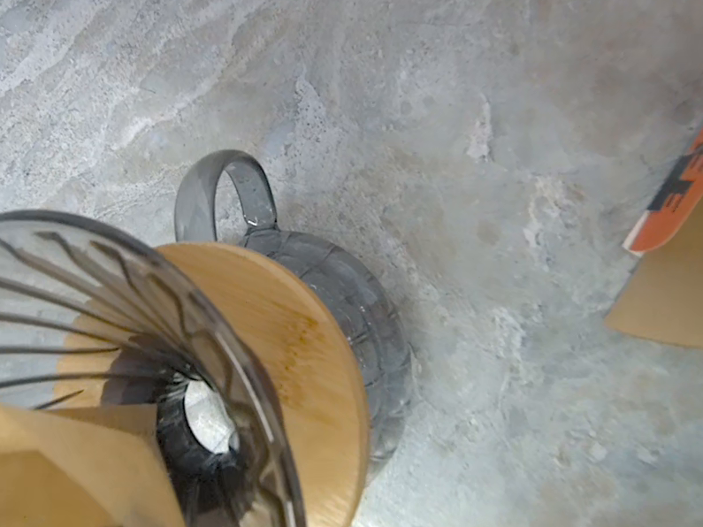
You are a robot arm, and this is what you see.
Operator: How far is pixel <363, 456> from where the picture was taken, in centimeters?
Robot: 15.7 centimeters
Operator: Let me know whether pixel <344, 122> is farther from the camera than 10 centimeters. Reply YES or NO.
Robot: YES
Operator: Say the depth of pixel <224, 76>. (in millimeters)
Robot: 279 millimeters
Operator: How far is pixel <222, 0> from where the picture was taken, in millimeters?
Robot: 277 millimeters
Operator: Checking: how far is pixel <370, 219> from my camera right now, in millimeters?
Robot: 265 millimeters
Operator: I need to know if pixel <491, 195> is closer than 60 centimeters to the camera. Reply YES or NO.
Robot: YES
